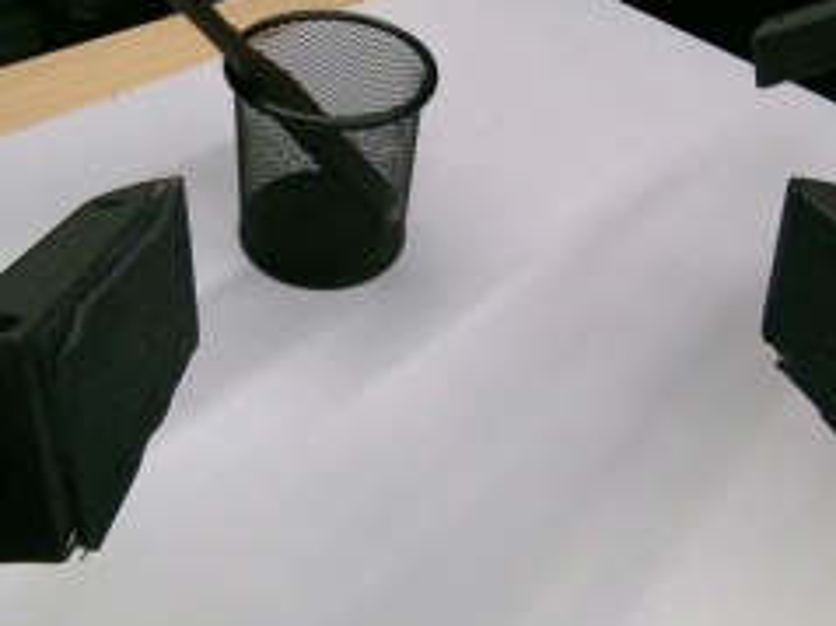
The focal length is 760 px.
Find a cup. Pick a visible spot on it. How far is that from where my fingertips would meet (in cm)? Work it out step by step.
Where the fingertips would meet: pixel (501, 234), depth ≈ 11.2 cm
Cup: pixel (327, 141), depth ≈ 30.1 cm
Forward = object depth − fingertip depth = 30.1 − 11.2 = 18.9 cm
Right of the fingertips ≈ -5.2 cm
Down from the fingertips ≈ -3.3 cm
Distance = √(forward² + right² + down²) = √(18.9² + (-5.2)² + (-3.3)²) = 19.9 cm
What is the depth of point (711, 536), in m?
0.290
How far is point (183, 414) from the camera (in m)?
0.301
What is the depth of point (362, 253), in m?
0.353
